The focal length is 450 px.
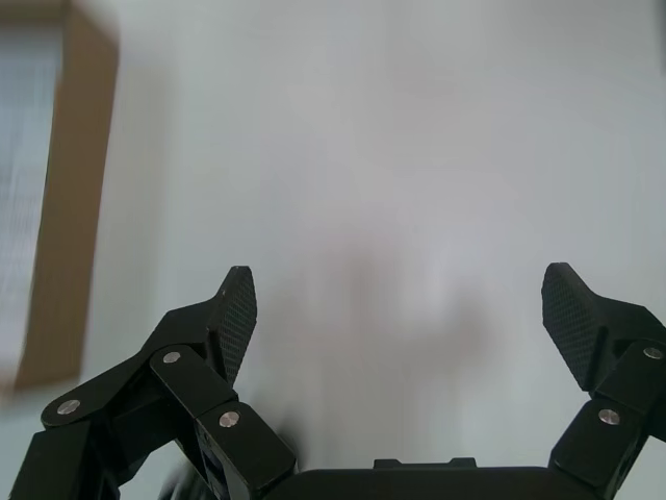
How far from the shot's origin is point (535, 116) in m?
0.786

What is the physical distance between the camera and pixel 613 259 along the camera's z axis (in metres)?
0.740

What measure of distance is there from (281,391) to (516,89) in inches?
26.08

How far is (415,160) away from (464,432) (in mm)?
456

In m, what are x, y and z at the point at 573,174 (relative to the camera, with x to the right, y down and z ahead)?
(0.425, -0.133, 0.766)

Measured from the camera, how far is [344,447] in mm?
701

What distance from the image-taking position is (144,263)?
0.748m

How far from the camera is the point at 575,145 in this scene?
30.52 inches

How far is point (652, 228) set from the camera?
0.747 m

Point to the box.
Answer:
(51,207)

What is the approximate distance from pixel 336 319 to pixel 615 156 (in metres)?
0.572

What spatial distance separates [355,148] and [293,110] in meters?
0.124

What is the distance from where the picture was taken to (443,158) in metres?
0.775

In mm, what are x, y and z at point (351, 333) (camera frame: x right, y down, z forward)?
(30, 136, 732)

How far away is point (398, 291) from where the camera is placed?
0.741 metres
